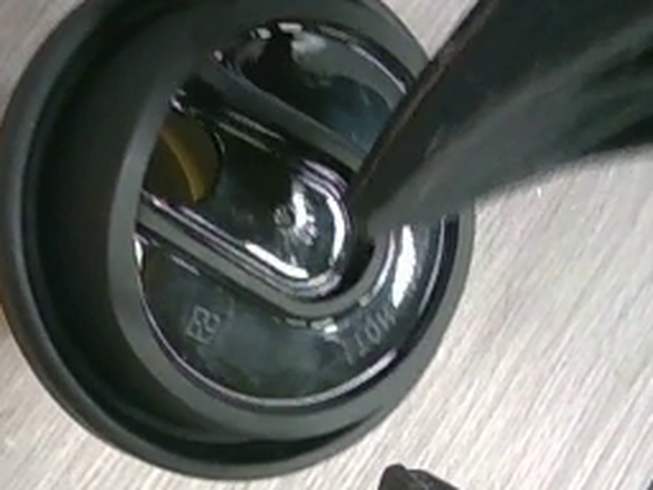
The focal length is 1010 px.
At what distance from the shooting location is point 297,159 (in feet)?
0.54

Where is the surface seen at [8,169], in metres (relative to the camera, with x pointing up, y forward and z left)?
(0.012, 0.148, 0.048)

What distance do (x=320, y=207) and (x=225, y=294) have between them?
2.2 centimetres

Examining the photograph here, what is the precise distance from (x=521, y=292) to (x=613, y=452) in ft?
0.23

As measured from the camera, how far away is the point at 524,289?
1.086 feet

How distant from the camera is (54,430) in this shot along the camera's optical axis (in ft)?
0.80

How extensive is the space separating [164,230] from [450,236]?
0.05 meters

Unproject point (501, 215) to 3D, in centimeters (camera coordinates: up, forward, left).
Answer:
(0.8, 32.5, -5.2)

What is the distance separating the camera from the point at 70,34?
0.498ft

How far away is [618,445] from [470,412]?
6.7cm

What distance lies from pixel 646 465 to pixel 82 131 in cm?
27.9

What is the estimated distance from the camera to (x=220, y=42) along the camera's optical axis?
0.15m

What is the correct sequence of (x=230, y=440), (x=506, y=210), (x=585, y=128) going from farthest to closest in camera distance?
(x=506, y=210) > (x=230, y=440) > (x=585, y=128)

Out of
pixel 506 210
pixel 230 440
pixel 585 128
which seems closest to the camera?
pixel 585 128

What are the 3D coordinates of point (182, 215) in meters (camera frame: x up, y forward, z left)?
(0.004, 0.152, 0.022)

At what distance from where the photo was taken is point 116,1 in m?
0.15

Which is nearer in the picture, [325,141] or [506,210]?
[325,141]

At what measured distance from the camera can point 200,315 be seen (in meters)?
0.15

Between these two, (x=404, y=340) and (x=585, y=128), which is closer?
(x=585, y=128)

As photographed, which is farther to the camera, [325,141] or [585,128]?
[325,141]

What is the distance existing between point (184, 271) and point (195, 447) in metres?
0.03

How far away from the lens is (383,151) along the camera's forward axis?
0.445 ft

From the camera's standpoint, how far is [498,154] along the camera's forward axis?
131 millimetres
